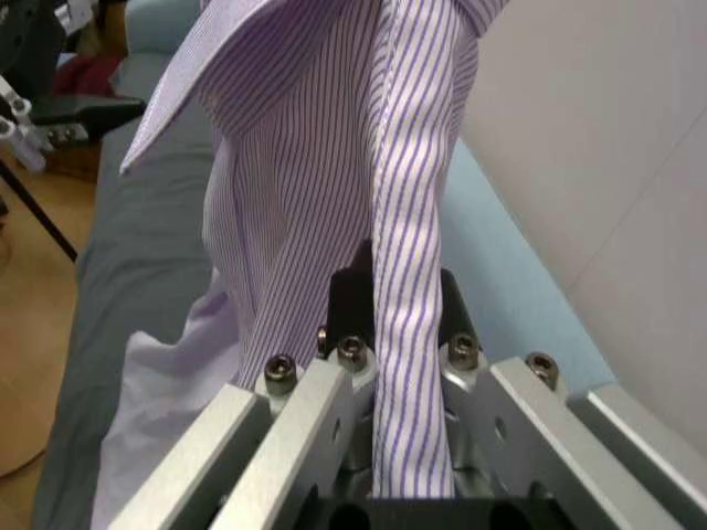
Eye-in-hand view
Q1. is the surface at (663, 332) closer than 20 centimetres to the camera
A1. Nope

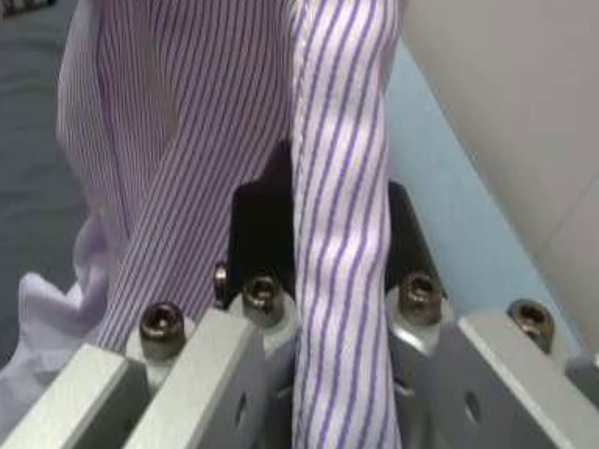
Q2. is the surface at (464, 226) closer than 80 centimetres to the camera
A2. Yep

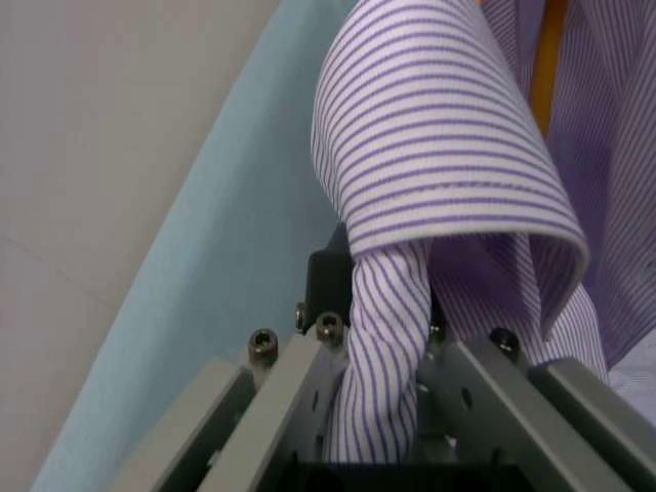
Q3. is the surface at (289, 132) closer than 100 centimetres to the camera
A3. Yep

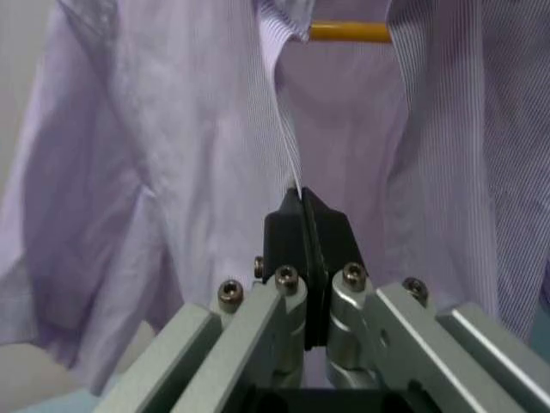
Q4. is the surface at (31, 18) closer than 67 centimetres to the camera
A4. Yep

